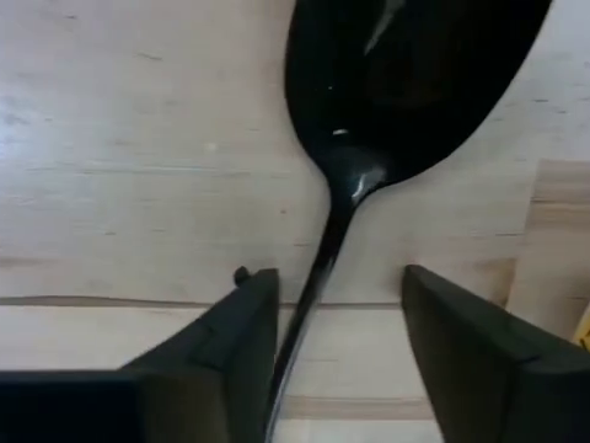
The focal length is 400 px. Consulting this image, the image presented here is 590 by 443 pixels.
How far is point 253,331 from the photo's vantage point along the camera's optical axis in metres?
0.073

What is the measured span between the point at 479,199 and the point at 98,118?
0.266ft

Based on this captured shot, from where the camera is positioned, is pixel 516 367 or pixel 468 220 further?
pixel 468 220

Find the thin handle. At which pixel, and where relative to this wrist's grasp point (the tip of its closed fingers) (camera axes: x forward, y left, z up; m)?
(326, 263), offset (-0.018, 0.008, 0.009)

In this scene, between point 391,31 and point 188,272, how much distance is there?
67 millimetres

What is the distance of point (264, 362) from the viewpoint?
3.27 inches

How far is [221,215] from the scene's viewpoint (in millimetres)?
90

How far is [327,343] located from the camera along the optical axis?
0.332 feet

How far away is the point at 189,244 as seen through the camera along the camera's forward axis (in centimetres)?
9.3

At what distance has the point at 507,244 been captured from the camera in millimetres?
89

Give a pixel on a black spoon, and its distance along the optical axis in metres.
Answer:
(412,86), 0.073 metres

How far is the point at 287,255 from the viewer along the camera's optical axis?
9.3cm

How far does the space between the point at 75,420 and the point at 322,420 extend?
0.090 m

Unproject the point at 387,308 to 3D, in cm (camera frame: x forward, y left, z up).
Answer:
(9.6, -2.2, -2.1)

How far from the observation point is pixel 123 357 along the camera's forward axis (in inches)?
4.19

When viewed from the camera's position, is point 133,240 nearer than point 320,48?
No

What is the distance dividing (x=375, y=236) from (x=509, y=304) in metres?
0.041

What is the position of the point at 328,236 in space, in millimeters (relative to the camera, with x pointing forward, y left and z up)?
(89, -8, -3)

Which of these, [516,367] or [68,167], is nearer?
[516,367]
